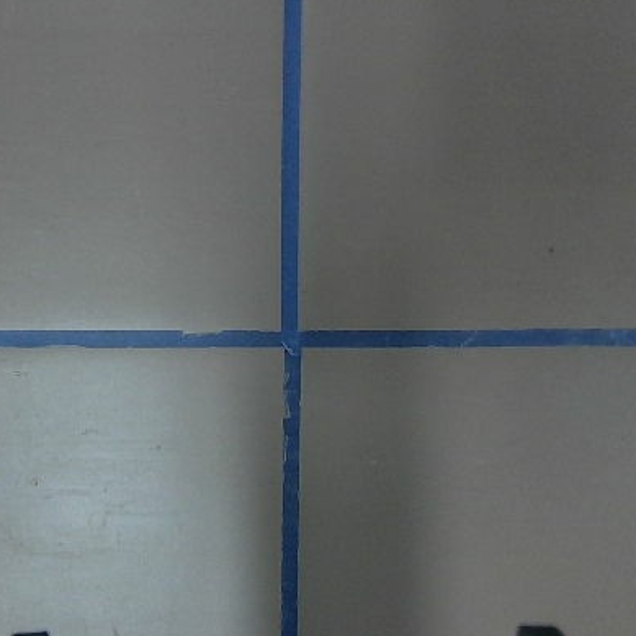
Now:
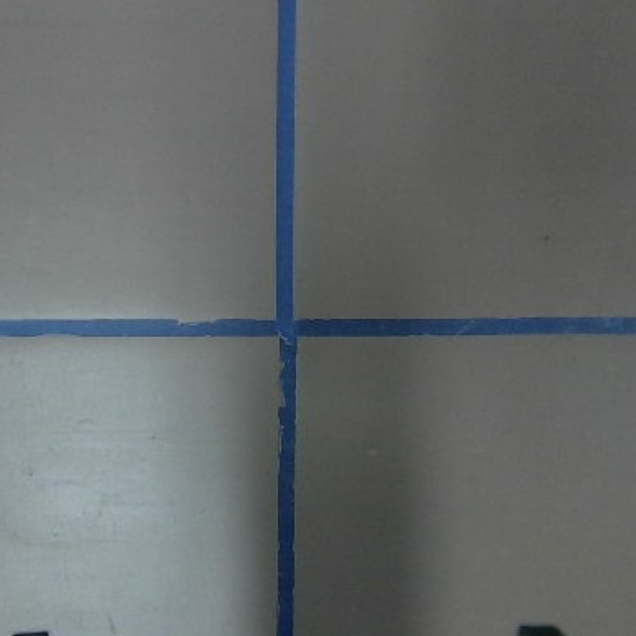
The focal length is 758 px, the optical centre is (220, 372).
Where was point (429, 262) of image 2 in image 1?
[433, 274]
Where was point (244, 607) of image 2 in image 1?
[248, 617]
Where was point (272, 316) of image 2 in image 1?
[277, 327]
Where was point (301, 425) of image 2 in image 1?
[306, 436]
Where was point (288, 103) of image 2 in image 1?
[294, 116]
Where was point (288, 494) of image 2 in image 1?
[292, 505]
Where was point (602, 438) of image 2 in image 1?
[606, 450]
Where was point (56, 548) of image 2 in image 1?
[61, 558]
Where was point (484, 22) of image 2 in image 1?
[490, 34]
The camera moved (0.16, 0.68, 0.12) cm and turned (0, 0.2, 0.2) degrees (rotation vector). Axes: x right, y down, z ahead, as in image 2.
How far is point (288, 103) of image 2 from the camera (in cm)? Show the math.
In image 1: (294, 116)
Lens distortion: small
Corrected for the turn = (294, 116) rotated by (0, -0.2, -0.2) degrees = (290, 116)
Disparity in y = 116 - 103 = 13 px
Pixels from centre = 116 - 372 = -256 px
Depth = (focal length * move down - pixels from centre * move ahead) / disparity = (758 * 0.68 - (-256) * 0.12) / 13 = (515.44 - (-30.72)) / 13 = 546.16 / 13 = 42.0 cm
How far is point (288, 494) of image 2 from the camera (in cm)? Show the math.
In image 1: (292, 505)
Lens distortion: small
Corrected for the turn = (292, 505) rotated by (0, -0.2, -0.2) degrees = (290, 505)
Disparity in y = 505 - 494 = 11 px
Pixels from centre = 505 - 372 = 133 px
Depth = (focal length * move down - pixels from centre * move ahead) / disparity = (758 * 0.68 - 133 * 0.12) / 11 = (515.44 - 15.96) / 11 = 499.48 / 11 = 45.4 cm
